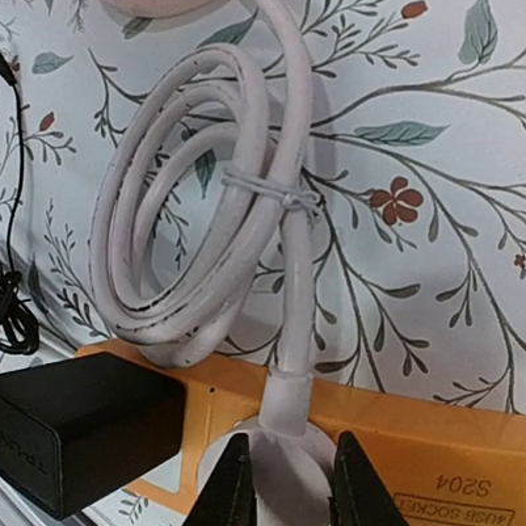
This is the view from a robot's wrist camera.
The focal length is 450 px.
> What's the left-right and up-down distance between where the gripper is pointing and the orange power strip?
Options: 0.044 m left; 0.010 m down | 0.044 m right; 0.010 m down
0.044 m right; 0.010 m down
